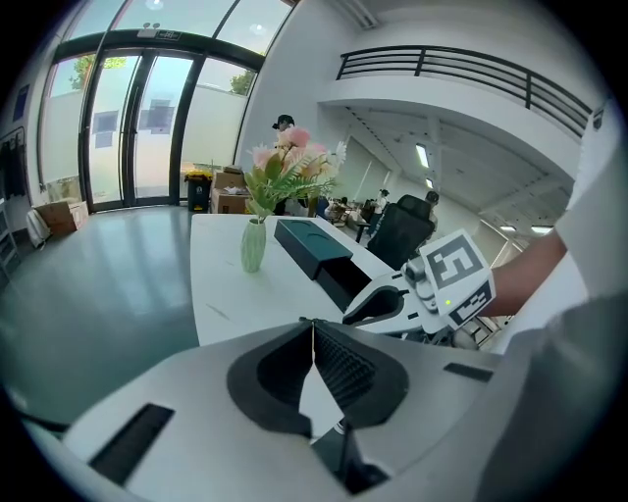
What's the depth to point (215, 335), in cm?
19.5
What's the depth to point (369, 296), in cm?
21.0
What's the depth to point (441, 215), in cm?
361.1
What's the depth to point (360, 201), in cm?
467.2
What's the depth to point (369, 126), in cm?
298.1
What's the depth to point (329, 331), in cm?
9.0
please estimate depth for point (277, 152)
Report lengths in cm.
21.9
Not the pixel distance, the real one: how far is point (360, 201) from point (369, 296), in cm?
498.4
